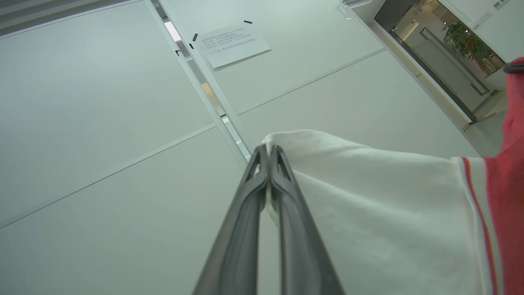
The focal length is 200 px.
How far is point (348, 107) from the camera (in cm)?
74.5
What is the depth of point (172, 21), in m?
0.742
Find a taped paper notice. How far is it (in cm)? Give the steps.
Position in the image: (231, 44)
Edges: (200, 53), (259, 34)
Apparent span = √((259 − 200)² + (53 − 34)²) = 62 px
Real span ≈ 24.5 cm
Distance from the camera = focal length × real span / apparent span = 200 × 24.5 / 62 = 79.0 cm
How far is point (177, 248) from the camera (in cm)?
50.3
